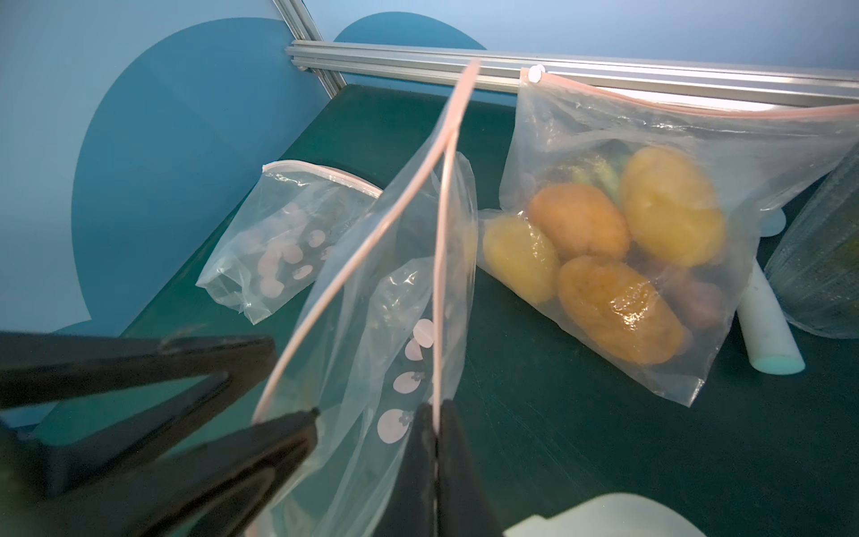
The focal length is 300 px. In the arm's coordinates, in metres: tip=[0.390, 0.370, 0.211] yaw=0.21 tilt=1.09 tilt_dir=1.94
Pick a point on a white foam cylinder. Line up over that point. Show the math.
White foam cylinder: at (767, 326)
Spot straight below the gripper: (494, 458)
Offset right in the image ≈ 0.205 m
Offset up in the image ≈ 0.073 m
Image right, in the arm's axes = (cos(yaw), sin(yaw)) = (cos(0.21), sin(0.21)) = (0.978, 0.208)
Image up, in the arm's axes = (-sin(yaw), cos(yaw)) = (-0.208, 0.978)
Move = offset right * image right + offset up * image up = 0.205 * (0.978, 0.208) + 0.073 * (-0.208, 0.978) = (0.185, 0.114) m
Target = tip + move = (0.390, 0.370) + (0.185, 0.114) = (0.575, 0.484) m
Distance to move = sqrt(0.185^2 + 0.114^2) = 0.217 m
Lined up to begin with (within 0.02 m)? 0.217 >= 0.02, so no
